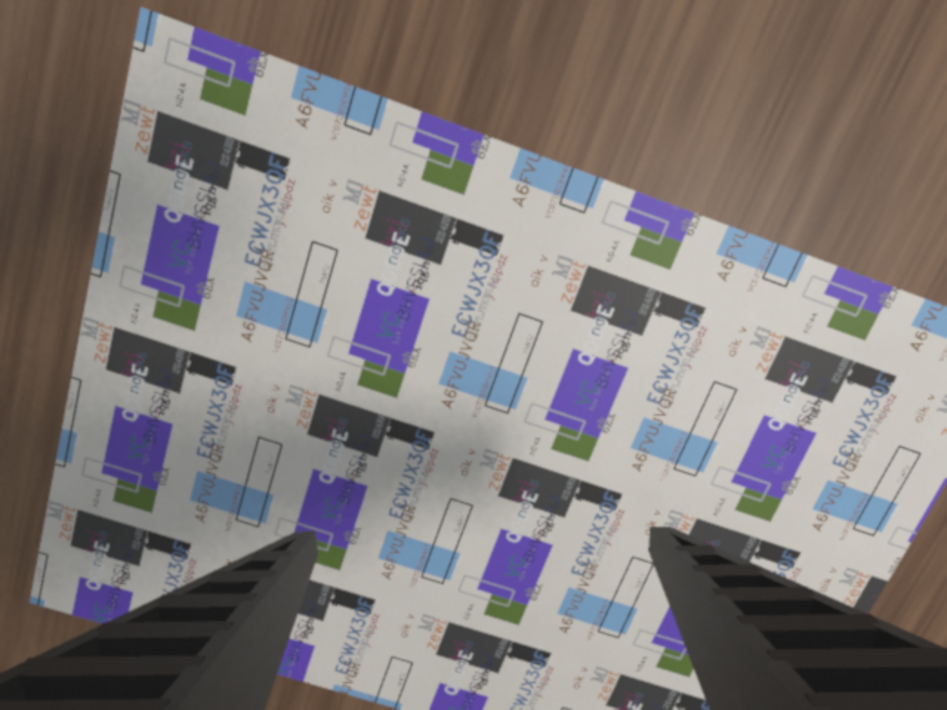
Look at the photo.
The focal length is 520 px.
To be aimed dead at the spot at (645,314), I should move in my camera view up.
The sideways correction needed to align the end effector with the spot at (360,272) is four centimetres left.
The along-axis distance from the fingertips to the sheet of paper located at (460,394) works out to six centimetres.
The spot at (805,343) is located thirteen centimetres from the end effector's fingertips.
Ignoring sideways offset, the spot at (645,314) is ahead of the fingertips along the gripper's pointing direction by seven centimetres.
